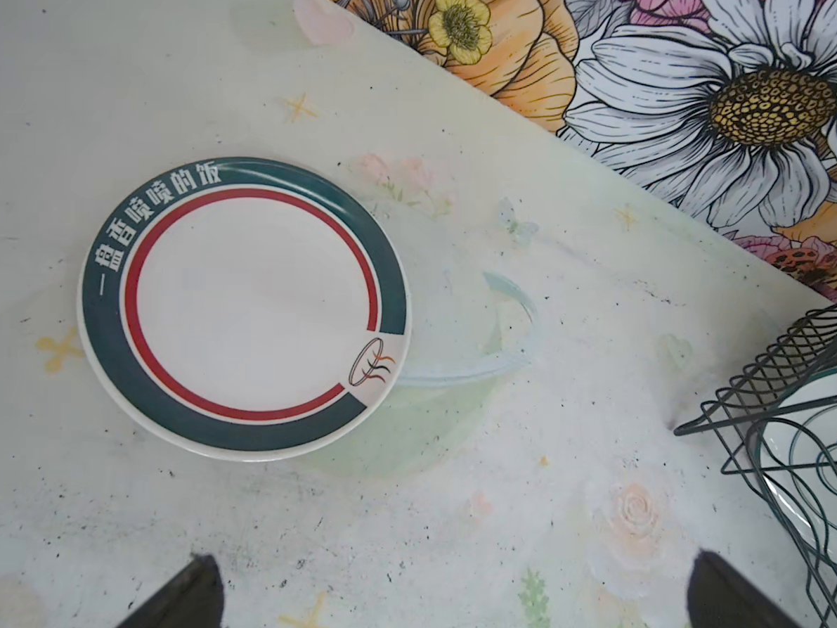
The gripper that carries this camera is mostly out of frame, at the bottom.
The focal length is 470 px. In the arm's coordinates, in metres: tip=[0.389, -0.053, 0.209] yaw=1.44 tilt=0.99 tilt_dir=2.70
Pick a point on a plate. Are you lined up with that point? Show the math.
Plate: at (244, 302)
Spot straight below the gripper: (299, 576)
Error right in the image ~ -0.053 m
Error up in the image ~ 0.140 m
Image right, in the arm's axes = (cos(yaw), sin(yaw)) = (cos(1.44), sin(1.44)) = (0.130, 0.991)
Image up, in the arm's axes = (-sin(yaw), cos(yaw)) = (-0.991, 0.130)
Move = error right * image right + error up * image up = -0.053 * (0.130, 0.991) + 0.140 * (-0.991, 0.130) = (-0.146, -0.034) m
Goal = tip + move = (0.389, -0.053) + (-0.146, -0.034) = (0.243, -0.087) m
Length of the move = sqrt((-0.146)**2 + (-0.034)**2) = 0.150 m
Lined up (within 0.02 m)? 0.150 >= 0.02, so no
